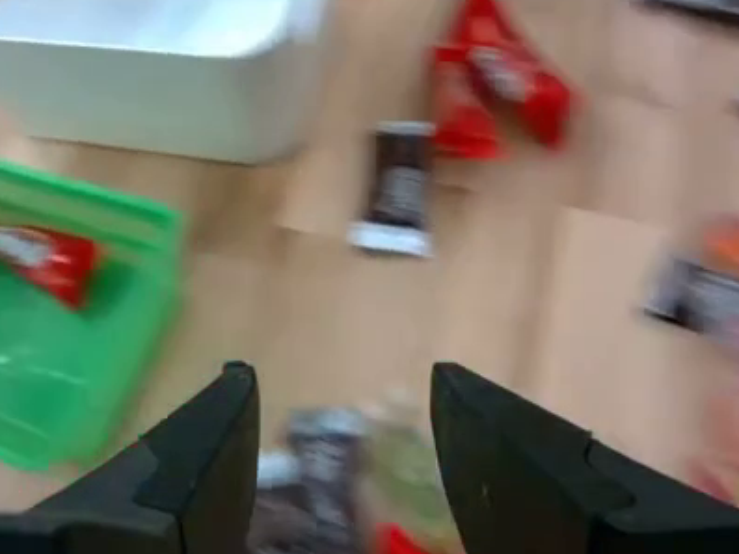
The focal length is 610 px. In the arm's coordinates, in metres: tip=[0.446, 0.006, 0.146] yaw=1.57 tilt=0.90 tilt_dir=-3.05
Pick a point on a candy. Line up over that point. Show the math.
Candy: pixel (328, 502)
Where the gripper would land: (361, 520)
Offset right in the picture ≈ -0.012 m
Offset up in the picture ≈ 0.006 m
Picture right, in the arm's axes = (cos(yaw), sin(yaw)) = (cos(1.57), sin(1.57)) = (0.001, 1.000)
Picture up, in the arm's axes = (-sin(yaw), cos(yaw)) = (-1.000, 0.001)
Move = offset right × picture right + offset up × picture up = -0.012 × (0.001, 1.000) + 0.006 × (-1.000, 0.001) = (-0.006, -0.012) m
Target = tip + move = (0.446, 0.006) + (-0.006, -0.012) = (0.440, -0.006) m
Length of the move = √((-0.006)² + (-0.012)²) = 0.013 m
Already lined up (within 0.02 m)? 0.013 < 0.02, so yes
